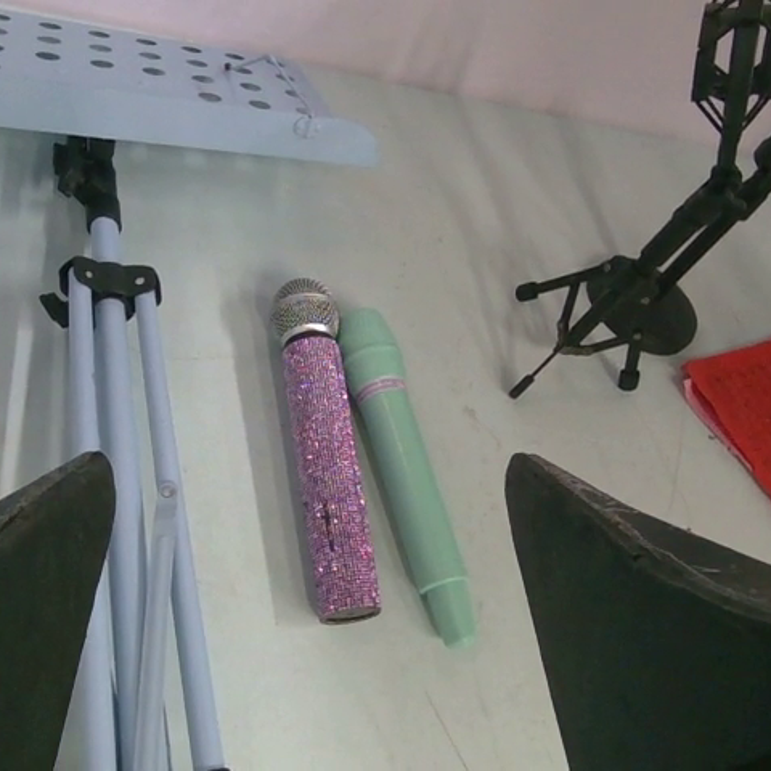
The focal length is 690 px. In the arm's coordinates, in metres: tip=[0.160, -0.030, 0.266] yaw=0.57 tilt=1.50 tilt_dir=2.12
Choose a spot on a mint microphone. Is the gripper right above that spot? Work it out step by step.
Mint microphone: pixel (373, 362)
Going straight down, the gripper lands at: (185, 676)
Offset right in the picture ≈ 0.110 m
Offset up in the picture ≈ 0.218 m
Picture right, in the arm's axes = (cos(yaw), sin(yaw)) = (cos(0.57), sin(0.57)) = (0.842, 0.540)
Picture up, in the arm's axes = (-sin(yaw), cos(yaw)) = (-0.540, 0.842)
Move = offset right × picture right + offset up × picture up = 0.110 × (0.842, 0.540) + 0.218 × (-0.540, 0.842) = (-0.025, 0.243) m
New position = tip + move = (0.160, -0.030) + (-0.025, 0.243) = (0.135, 0.213) m
Length of the move = √((-0.025)² + 0.243²) = 0.244 m
Lined up (within 0.02 m)? 0.244 ≥ 0.02, so no
